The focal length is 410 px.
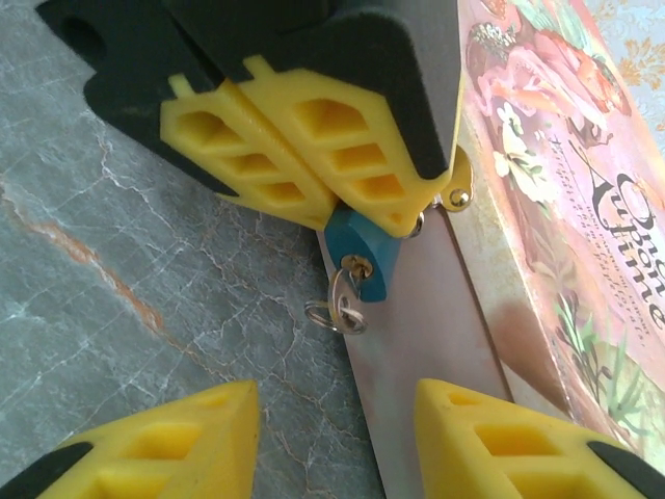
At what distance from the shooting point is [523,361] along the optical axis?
0.354 feet

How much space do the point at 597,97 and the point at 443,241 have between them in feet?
0.467

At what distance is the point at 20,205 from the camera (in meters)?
0.135

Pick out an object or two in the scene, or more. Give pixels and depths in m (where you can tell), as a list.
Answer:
- pink tin [551,177]: 0.142 m
- key [342,294]: 0.096 m
- wire ring [324,313]
- small blue padlock [364,248]: 0.094 m

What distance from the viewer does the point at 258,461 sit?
146 mm

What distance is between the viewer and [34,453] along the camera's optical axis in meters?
0.116

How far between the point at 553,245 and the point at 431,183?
0.070 meters

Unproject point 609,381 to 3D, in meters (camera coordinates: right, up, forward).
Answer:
(0.078, -0.038, 0.114)

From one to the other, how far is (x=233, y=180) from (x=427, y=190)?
0.039 m

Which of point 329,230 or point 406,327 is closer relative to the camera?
point 329,230

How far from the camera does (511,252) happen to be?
11.0 centimetres

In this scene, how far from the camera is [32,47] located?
0.507ft

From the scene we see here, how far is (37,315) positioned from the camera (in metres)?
0.128

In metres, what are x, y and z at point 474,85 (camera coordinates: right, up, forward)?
(0.046, 0.054, 0.137)

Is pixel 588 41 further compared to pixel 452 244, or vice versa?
pixel 588 41

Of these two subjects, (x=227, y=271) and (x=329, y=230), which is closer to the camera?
(x=329, y=230)

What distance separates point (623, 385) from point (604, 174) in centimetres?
9.2

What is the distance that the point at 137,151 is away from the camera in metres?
0.161
